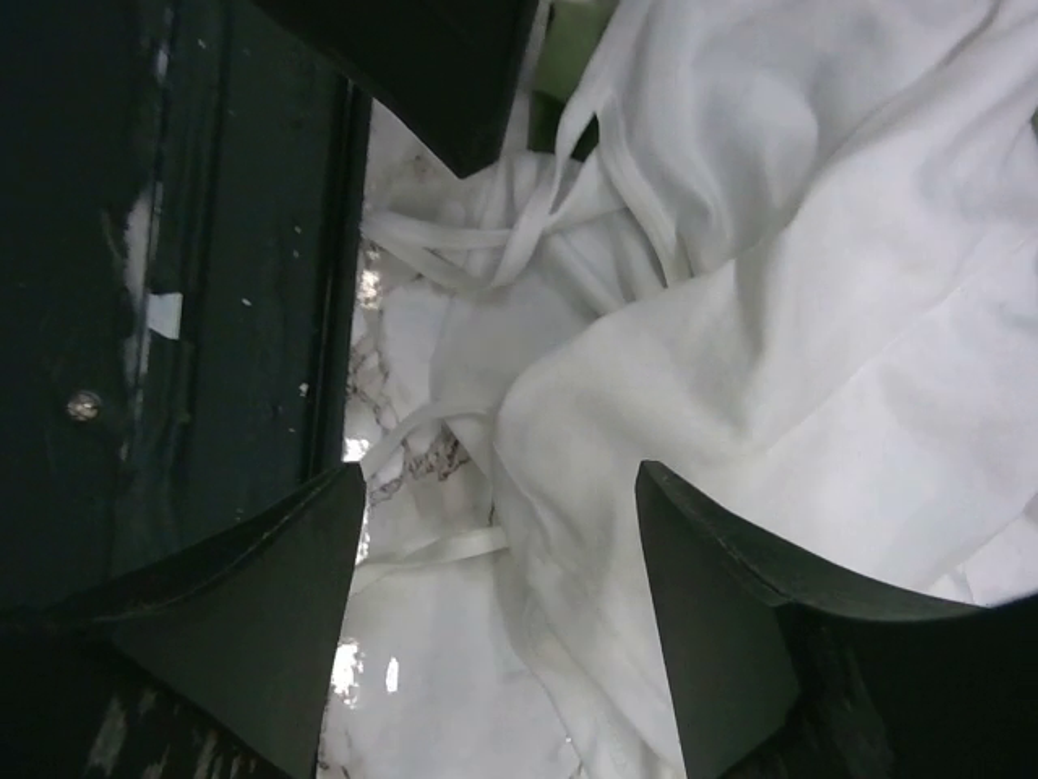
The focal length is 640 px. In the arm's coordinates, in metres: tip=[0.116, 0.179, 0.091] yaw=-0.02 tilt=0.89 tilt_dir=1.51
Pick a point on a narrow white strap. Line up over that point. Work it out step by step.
Narrow white strap: pixel (480, 542)
Where the gripper would land: (495, 464)
Error right in the picture: about -0.005 m
Error up in the picture: about -0.031 m
Picture right, in the arm's axes = (cos(yaw), sin(yaw)) = (cos(-0.02), sin(-0.02)) = (1.000, -0.020)
Picture up, in the arm's axes = (-sin(yaw), cos(yaw)) = (0.020, 1.000)
Move = error right * picture right + error up * picture up = -0.005 * (1.000, -0.020) + (-0.031) * (0.020, 1.000) = (-0.006, -0.031) m
Goal = tip + move = (0.116, 0.179) + (-0.006, -0.031) = (0.110, 0.148) m
Length of the move = sqrt((-0.006)^2 + (-0.031)^2) = 0.032 m
Lined up to begin with (within 0.02 m)? 0.032 >= 0.02, so no
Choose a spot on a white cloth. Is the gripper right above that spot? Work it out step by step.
White cloth: pixel (849, 210)
Where the gripper would land: (495, 464)
Error right in the picture: about 0.086 m
Error up in the picture: about 0.064 m
Picture right, in the arm's axes = (cos(yaw), sin(yaw)) = (cos(-0.02), sin(-0.02)) = (1.000, -0.020)
Picture up, in the arm's axes = (-sin(yaw), cos(yaw)) = (0.020, 1.000)
Move = error right * picture right + error up * picture up = 0.086 * (1.000, -0.020) + 0.064 * (0.020, 1.000) = (0.087, 0.062) m
Goal = tip + move = (0.116, 0.179) + (0.087, 0.062) = (0.203, 0.241) m
Length of the move = sqrt(0.087^2 + 0.062^2) = 0.107 m
Lined up (within 0.02 m)? 0.107 >= 0.02, so no
